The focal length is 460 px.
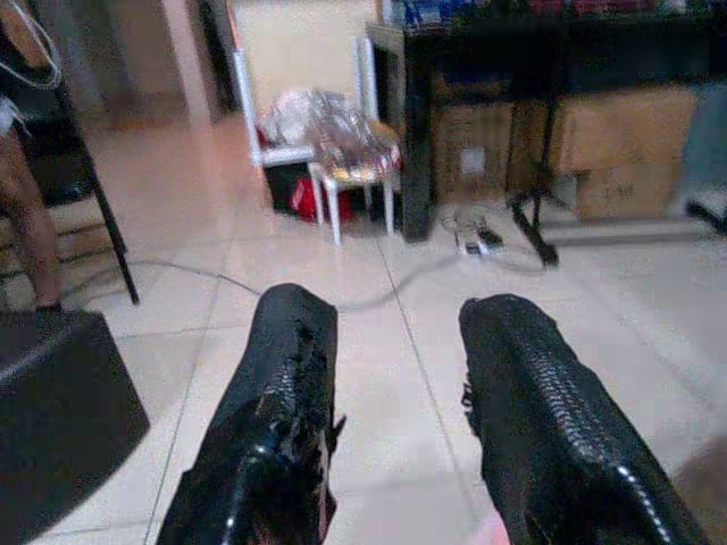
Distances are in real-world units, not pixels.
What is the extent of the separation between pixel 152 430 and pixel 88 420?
0.495 feet

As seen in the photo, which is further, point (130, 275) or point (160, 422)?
point (130, 275)

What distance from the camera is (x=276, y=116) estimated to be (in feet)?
6.015

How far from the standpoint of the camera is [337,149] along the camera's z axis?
1.506 m

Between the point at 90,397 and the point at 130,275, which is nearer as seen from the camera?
the point at 90,397

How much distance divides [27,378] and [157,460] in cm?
30.0

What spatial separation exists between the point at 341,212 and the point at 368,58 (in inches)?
22.20

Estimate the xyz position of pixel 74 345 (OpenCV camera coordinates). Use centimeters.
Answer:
(-54.0, 14.7, 86.5)

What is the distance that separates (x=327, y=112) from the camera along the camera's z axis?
1498mm

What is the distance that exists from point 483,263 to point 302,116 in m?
0.914

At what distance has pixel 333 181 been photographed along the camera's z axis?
1531mm

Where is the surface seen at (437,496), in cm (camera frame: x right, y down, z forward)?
(13.3, 41.5, 83.7)

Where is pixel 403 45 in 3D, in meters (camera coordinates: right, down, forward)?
(0.114, -0.635, 1.332)

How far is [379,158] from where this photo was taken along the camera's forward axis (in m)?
1.504

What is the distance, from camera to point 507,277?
4.612 feet

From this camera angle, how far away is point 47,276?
1.300 metres

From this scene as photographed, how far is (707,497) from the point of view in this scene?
1.351 ft

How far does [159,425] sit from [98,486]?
6.12 inches

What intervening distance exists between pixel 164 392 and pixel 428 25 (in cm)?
121.8

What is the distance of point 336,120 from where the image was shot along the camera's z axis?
141.3 cm

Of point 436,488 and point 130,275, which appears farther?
point 130,275
